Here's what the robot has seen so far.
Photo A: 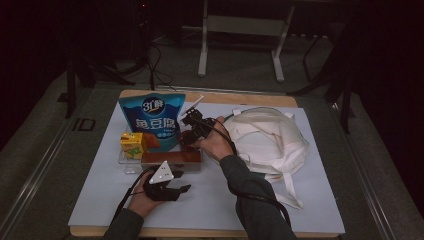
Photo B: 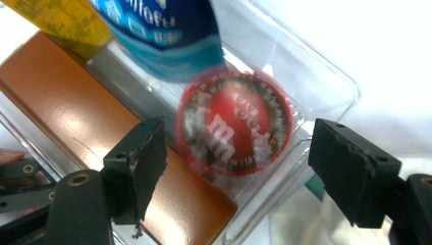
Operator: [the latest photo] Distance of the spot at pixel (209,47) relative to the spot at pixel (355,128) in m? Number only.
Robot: 0.157
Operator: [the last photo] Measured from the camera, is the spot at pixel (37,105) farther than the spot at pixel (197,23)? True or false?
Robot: true
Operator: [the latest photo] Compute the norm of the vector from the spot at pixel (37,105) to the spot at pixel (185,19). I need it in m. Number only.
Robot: 0.123
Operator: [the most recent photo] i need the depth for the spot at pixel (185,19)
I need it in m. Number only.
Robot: 0.092
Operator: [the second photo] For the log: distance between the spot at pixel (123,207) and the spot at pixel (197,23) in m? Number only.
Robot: 0.081
